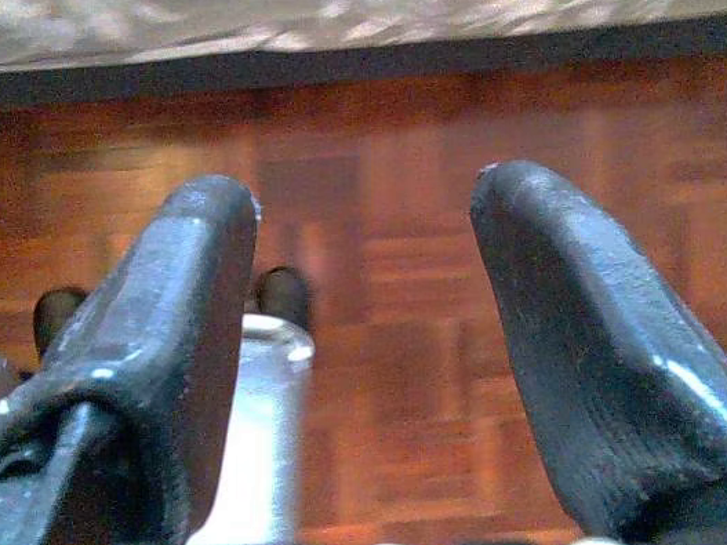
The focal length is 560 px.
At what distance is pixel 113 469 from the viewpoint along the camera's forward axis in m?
0.062

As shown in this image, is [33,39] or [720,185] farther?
[720,185]

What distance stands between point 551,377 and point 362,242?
2.004 ft

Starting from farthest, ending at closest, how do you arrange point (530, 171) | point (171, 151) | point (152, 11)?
point (171, 151) → point (152, 11) → point (530, 171)

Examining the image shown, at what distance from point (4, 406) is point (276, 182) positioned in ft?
2.051

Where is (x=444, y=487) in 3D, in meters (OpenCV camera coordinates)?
(0.105, 0.278, 0.724)

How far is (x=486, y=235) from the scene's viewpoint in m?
0.097

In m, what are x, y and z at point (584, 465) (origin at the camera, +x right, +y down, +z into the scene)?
(0.027, 0.023, 0.067)

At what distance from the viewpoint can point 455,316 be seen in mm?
697

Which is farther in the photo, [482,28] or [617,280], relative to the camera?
[482,28]

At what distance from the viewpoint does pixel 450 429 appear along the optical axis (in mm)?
714

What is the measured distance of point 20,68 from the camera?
0.457 m

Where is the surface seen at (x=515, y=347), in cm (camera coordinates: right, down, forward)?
(2.4, 1.2, 8.7)

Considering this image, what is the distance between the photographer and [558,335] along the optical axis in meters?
0.070

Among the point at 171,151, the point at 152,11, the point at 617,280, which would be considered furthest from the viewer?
the point at 171,151

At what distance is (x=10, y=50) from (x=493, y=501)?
71.5cm

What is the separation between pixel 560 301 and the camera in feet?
0.224

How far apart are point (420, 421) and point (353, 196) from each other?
0.297m

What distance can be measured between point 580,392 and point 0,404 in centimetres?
6.6

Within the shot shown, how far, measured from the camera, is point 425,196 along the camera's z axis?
2.235 ft

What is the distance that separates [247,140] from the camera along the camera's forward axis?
2.177 feet

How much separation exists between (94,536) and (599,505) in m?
0.057

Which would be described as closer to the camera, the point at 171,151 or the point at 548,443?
the point at 548,443
